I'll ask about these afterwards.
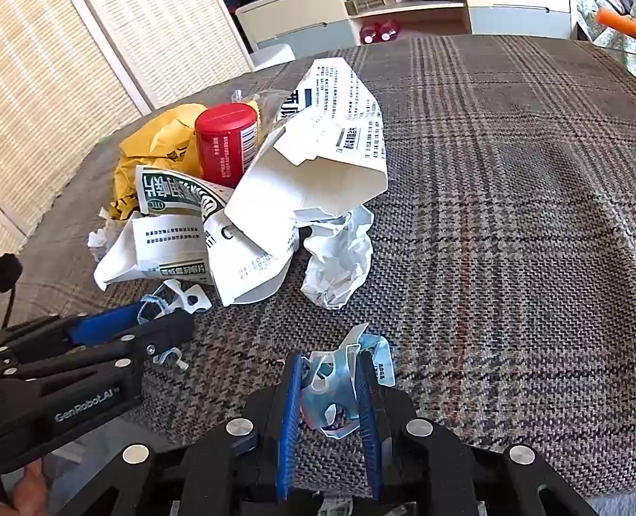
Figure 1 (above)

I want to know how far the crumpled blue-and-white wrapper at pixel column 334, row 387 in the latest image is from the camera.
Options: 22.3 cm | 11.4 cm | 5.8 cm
11.4 cm
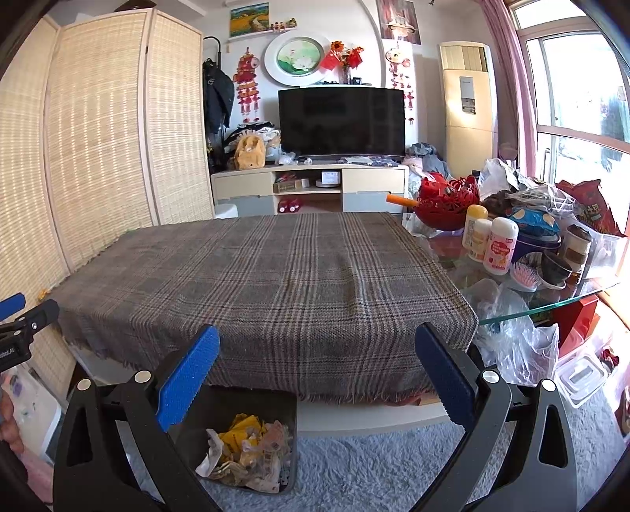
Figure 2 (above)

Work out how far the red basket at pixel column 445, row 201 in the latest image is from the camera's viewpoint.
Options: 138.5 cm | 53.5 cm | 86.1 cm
53.5 cm
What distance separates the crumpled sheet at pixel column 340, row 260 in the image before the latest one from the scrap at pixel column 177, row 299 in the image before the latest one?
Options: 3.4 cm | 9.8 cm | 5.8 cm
9.8 cm
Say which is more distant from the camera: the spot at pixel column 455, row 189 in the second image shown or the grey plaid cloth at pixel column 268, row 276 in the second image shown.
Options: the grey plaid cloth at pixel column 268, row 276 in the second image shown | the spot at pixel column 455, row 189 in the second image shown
the spot at pixel column 455, row 189 in the second image shown
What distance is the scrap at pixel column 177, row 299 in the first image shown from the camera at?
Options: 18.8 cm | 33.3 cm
18.8 cm
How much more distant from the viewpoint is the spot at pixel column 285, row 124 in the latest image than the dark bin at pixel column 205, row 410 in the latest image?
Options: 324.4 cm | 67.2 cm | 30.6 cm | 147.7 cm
147.7 cm
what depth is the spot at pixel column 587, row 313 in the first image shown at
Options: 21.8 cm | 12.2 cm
12.2 cm
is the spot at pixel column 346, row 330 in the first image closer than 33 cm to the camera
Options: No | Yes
Yes
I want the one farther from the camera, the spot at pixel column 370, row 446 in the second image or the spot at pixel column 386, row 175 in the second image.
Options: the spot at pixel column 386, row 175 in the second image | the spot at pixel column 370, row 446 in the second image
the spot at pixel column 386, row 175 in the second image
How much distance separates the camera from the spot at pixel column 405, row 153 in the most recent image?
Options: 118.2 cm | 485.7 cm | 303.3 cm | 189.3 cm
189.3 cm
